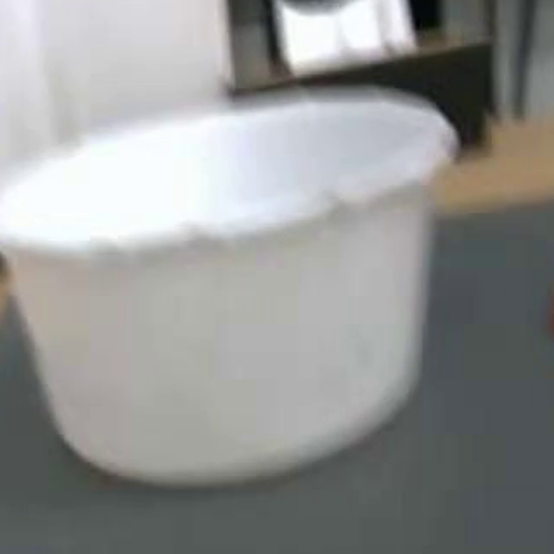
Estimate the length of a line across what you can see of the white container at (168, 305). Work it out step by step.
Actual size ≈ 18.0 cm
Edge pixels: (30, 336), (426, 250)
Size in pixels = sqrt((426 - 30)^2 + (336 - 250)^2) = 405 px
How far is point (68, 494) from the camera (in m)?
0.377
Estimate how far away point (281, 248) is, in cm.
33.1
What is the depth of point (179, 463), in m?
0.364
